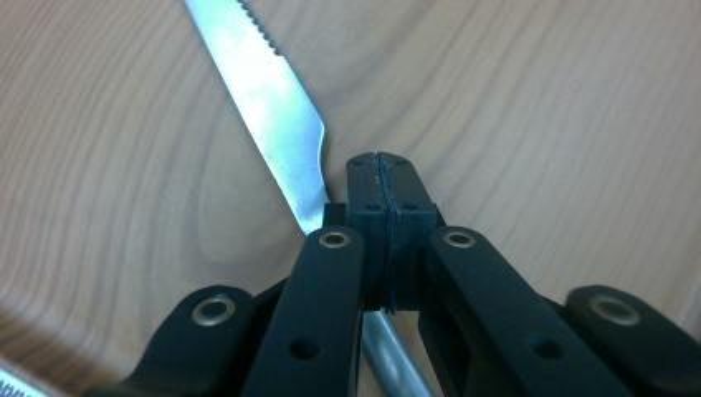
<question>How far do you reckon point column 503, row 202 is from the serrated steel knife near column 273, row 108?</question>
<answer>About 78 millimetres.</answer>
<question>Checking: how far is point column 225, row 227 from my camera right now?</question>
<answer>About 112 millimetres.</answer>
<question>In this picture, how far from the camera is the serrated steel knife near column 273, row 108?</question>
<answer>About 114 millimetres.</answer>
